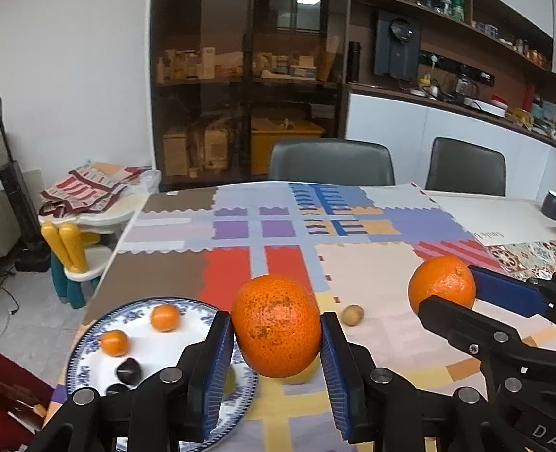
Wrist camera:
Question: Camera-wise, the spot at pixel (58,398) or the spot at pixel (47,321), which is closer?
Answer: the spot at pixel (58,398)

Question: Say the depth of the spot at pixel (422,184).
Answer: 133.0 centimetres

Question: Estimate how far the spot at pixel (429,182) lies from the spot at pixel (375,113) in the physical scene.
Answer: 39.7 centimetres

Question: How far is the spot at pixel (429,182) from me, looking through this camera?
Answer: 95.3 centimetres

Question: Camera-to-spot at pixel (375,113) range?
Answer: 115.1 centimetres

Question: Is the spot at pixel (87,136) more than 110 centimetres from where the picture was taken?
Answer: yes

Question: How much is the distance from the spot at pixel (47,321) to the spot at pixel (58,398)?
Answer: 131.0 centimetres

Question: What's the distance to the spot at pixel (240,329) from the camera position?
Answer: 10.7 centimetres

